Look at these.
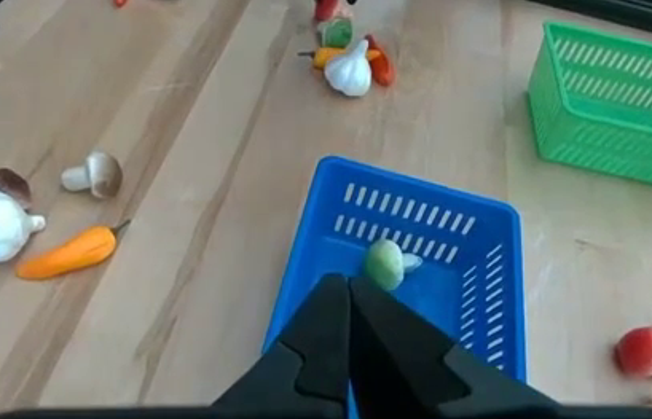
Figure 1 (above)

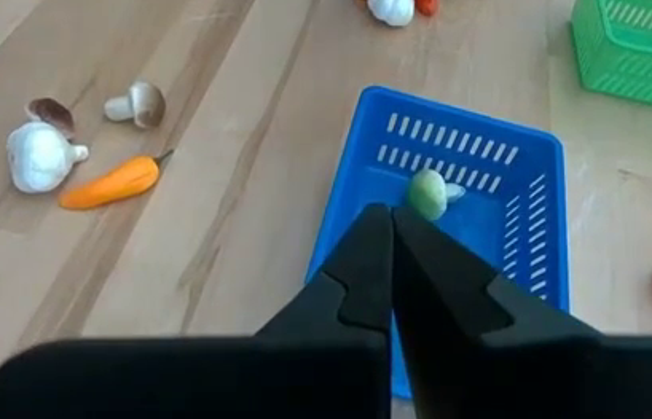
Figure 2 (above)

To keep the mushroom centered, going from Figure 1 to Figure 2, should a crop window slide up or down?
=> up
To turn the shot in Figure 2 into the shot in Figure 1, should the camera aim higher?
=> yes
